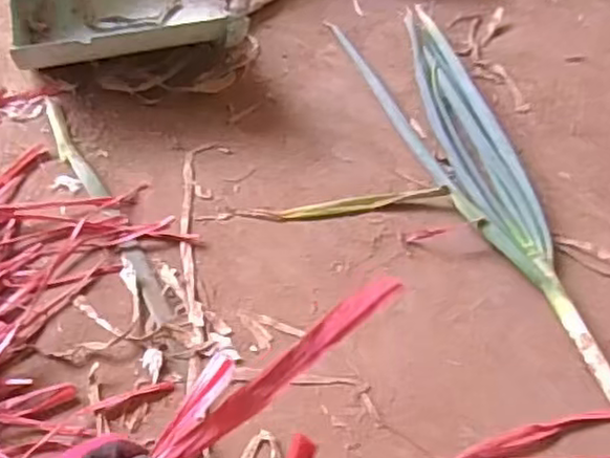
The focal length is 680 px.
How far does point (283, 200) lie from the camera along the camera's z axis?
1013 millimetres

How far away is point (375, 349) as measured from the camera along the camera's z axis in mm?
905

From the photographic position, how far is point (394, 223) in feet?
3.36

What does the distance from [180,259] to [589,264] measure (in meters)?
0.57

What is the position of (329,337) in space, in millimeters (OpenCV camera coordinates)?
(12, 61, 380)

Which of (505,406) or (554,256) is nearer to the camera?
(505,406)

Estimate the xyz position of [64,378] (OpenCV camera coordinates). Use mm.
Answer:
(-293, 183, 783)

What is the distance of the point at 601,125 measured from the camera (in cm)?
121.0

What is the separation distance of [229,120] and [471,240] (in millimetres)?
398

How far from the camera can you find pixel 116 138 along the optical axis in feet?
3.35

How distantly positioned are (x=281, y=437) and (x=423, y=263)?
0.33 meters

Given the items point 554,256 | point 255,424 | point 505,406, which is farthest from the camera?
point 554,256

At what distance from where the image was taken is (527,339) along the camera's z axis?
94.4 cm

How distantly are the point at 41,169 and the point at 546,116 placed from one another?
2.622 ft

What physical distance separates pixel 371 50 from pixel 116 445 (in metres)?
1.02

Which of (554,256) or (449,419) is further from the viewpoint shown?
(554,256)

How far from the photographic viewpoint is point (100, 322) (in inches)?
33.09

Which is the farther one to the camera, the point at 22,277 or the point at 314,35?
the point at 314,35

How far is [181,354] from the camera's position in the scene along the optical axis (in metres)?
0.84

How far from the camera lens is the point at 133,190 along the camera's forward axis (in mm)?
966

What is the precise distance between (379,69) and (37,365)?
746 millimetres

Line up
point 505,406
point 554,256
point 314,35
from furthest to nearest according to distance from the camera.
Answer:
point 314,35
point 554,256
point 505,406

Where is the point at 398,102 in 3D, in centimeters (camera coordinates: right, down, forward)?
(14.0, -19.7, 116.6)
